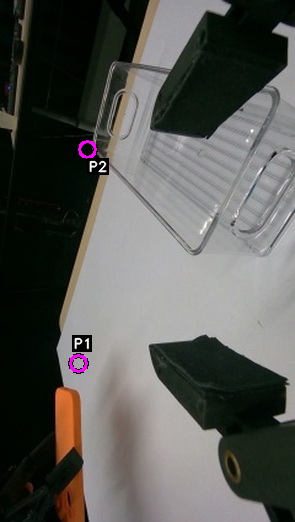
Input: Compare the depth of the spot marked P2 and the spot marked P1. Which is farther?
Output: spot marked P2
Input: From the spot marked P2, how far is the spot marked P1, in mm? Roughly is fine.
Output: 1609
